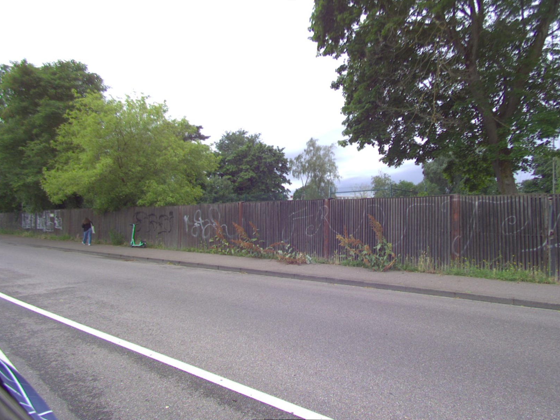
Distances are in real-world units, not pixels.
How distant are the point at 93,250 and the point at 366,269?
13.6 metres

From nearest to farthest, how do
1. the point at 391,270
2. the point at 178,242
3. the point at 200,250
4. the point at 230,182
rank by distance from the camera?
the point at 391,270, the point at 200,250, the point at 178,242, the point at 230,182

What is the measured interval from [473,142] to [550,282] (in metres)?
10.3

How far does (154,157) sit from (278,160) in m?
48.1

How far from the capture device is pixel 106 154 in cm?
1743

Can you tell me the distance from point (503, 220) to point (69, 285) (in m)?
10.5

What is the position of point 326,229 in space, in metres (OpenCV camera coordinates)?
(1.54, 0.63, 11.50)

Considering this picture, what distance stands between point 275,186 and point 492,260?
2367 inches

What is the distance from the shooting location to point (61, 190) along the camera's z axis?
18.9 metres

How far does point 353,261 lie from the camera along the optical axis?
426 inches

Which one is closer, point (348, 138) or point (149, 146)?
point (348, 138)

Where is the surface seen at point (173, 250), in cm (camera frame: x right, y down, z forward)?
(-484, 180, 1610)

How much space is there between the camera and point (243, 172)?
6770 cm

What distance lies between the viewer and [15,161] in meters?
25.6

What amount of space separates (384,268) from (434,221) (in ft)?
6.16

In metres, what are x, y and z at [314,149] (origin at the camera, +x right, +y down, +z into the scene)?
(7.87, -13.46, 79.27)

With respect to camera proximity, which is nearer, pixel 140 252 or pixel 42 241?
pixel 140 252

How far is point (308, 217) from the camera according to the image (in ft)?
39.3

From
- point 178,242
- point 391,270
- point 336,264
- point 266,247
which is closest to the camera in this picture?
point 391,270

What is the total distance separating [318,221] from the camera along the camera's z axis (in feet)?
38.5

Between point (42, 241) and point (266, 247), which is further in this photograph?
point (42, 241)

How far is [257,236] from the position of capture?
511 inches

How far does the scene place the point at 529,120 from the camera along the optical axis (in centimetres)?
1342
